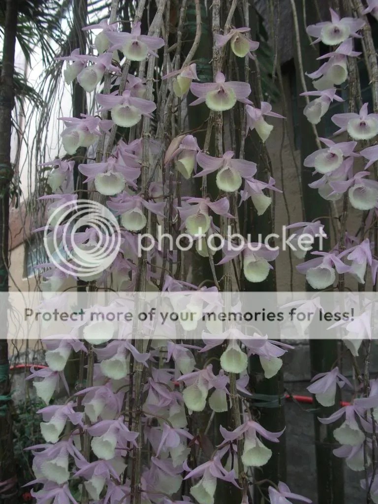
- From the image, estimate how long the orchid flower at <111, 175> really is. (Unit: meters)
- 0.057 m
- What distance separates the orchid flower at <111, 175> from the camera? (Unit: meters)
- 0.631 m
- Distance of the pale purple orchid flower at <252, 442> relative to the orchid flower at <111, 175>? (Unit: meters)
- 0.277 m
